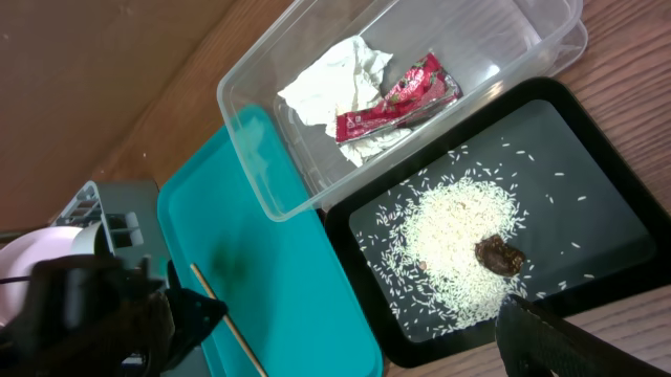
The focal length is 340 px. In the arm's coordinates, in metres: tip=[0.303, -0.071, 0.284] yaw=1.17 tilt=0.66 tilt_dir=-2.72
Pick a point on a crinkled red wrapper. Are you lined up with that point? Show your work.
Crinkled red wrapper: at (427, 89)
Going straight down, the gripper lands at: (474, 223)
Gap right in the image ≈ -0.044 m
Gap up in the image ≈ 0.137 m
Image right, in the arm's axes = (cos(yaw), sin(yaw)) = (cos(1.17), sin(1.17)) = (0.390, 0.921)
Image up, in the arm's axes = (-sin(yaw), cos(yaw)) = (-0.921, 0.390)
Move = gap right × image right + gap up × image up = -0.044 × (0.390, 0.921) + 0.137 × (-0.921, 0.390) = (-0.143, 0.013) m
Goal = tip + move = (0.303, -0.071) + (-0.143, 0.013) = (0.160, -0.058) m
Distance to move = √((-0.143)² + 0.013²) = 0.144 m
Lined up (within 0.02 m)? 0.144 ≥ 0.02, so no
